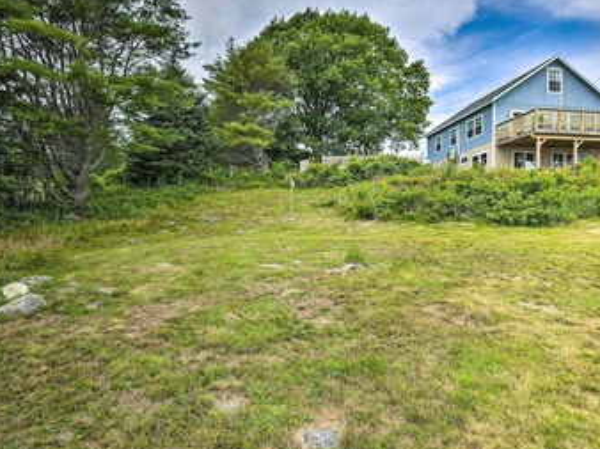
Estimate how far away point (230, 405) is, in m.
2.350
